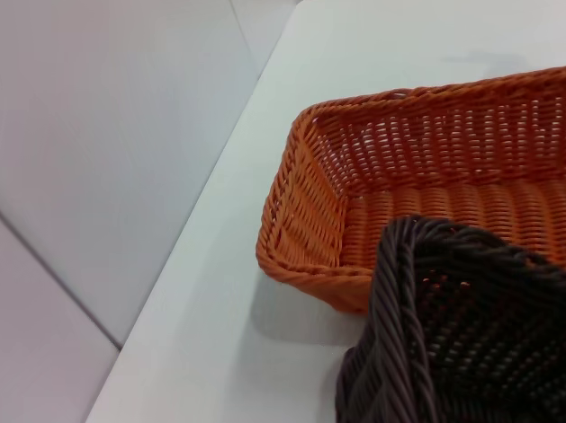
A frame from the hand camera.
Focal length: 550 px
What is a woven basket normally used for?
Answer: It is normally used for holding, storing or carrying things.
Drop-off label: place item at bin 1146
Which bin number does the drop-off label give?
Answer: Bin 1146
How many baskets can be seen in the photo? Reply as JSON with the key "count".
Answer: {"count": 2}
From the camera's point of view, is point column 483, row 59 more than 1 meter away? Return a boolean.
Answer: false
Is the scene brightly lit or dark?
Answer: Brightly lit
